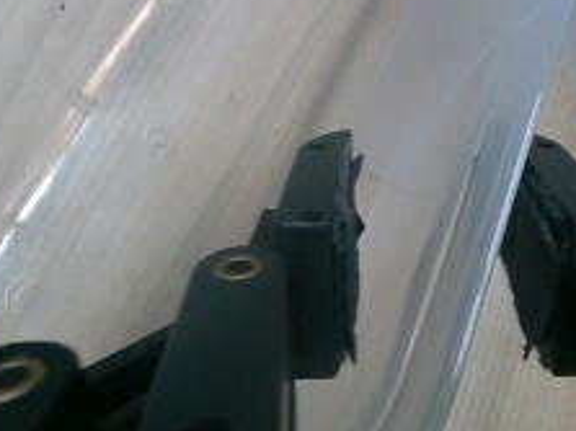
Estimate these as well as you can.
> Please report the distance between the lens and the surface at [189, 70]. Answer in a sentence.
The photo places the surface at [189, 70] at a depth of 18.4 cm.
> Please report the distance between the lens and the surface at [554, 349]. Answer in a sentence.
The photo places the surface at [554, 349] at a depth of 7.6 cm.
> Please report the distance between the lens and the surface at [311, 401]. Answer in a sentence.
The photo places the surface at [311, 401] at a depth of 16.2 cm.
> Please report the distance between the lens and the surface at [42, 210]. Answer in a sentence.
The photo places the surface at [42, 210] at a depth of 17.1 cm.
> Please report the distance between the lens and the surface at [386, 122]. Answer in a sentence.
The photo places the surface at [386, 122] at a depth of 18.5 cm.
> Please report the distance between the lens and the surface at [76, 114]. Answer in a sentence.
The photo places the surface at [76, 114] at a depth of 17.9 cm.
> Say how far the surface at [189, 70] is from the surface at [42, 210]. Reply in plain English.
Straight-line distance, the surface at [189, 70] to the surface at [42, 210]: 5.9 cm.
> Range to the surface at [171, 76]? Answer in a sentence.
Seen from the camera, the surface at [171, 76] lies at a depth of 18.4 cm.
